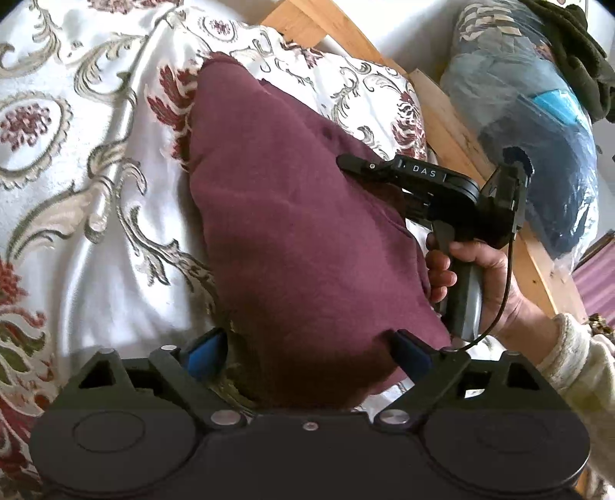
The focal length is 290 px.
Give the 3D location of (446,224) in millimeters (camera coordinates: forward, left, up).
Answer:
(267, -138, 42)

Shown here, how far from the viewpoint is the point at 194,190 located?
0.553ft

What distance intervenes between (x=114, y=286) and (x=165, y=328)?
0.035 metres

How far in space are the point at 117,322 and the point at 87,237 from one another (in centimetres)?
4.4

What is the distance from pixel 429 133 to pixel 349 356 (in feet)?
1.929

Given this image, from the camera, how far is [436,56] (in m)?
0.584

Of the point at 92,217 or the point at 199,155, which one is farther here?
the point at 199,155

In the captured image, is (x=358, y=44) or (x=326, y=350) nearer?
(x=326, y=350)

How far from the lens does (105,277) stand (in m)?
0.114

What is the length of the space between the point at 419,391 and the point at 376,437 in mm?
23

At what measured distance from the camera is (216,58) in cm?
21.0

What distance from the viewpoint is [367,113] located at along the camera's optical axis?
0.391 m

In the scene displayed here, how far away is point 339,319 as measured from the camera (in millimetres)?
140

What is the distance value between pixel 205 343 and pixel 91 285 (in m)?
0.063

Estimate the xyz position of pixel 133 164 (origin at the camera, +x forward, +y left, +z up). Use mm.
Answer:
(143, 108, 62)

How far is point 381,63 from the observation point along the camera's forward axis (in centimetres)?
50.5

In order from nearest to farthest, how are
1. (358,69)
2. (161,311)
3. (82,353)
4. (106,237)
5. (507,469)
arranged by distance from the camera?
1. (507,469)
2. (82,353)
3. (106,237)
4. (161,311)
5. (358,69)

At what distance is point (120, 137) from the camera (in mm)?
132

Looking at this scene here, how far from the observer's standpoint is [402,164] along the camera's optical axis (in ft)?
0.792

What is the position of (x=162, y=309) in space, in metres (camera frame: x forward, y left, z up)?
(0.139, 0.080, -0.023)

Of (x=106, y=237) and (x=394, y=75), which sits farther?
(x=394, y=75)

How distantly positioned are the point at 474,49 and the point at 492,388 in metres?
0.668

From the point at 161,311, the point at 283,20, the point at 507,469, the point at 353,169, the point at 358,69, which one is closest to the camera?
the point at 507,469
